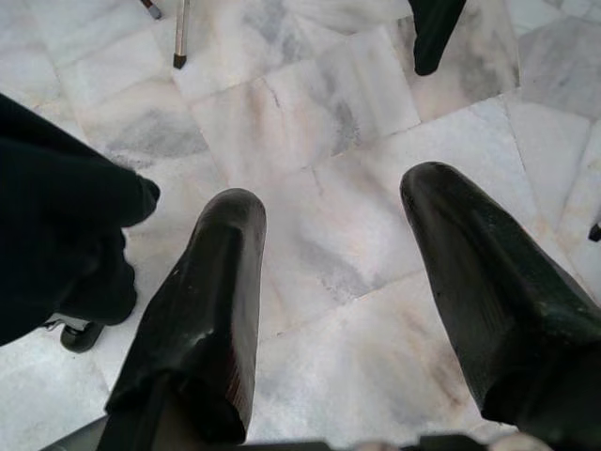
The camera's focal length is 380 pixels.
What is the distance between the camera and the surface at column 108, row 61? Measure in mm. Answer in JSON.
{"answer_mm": 928}
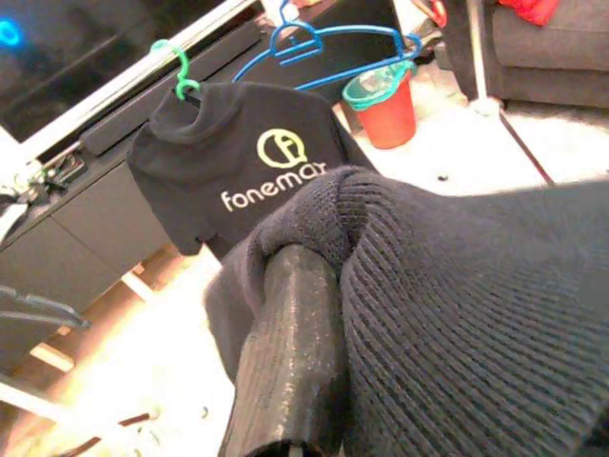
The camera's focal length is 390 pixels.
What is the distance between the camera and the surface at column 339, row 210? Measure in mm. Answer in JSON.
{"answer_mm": 85}
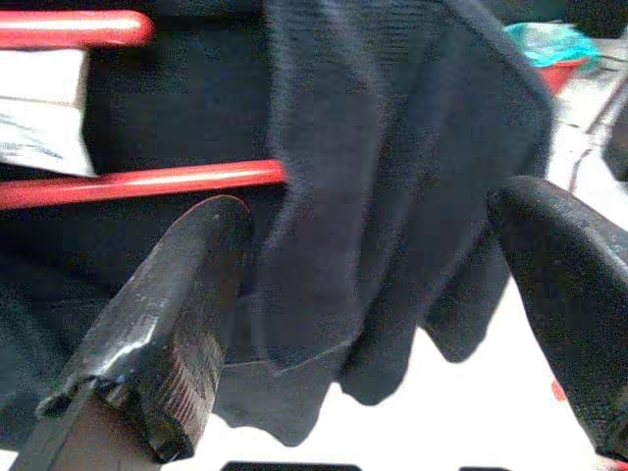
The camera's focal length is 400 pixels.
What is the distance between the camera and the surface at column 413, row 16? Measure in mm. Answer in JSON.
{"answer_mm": 94}
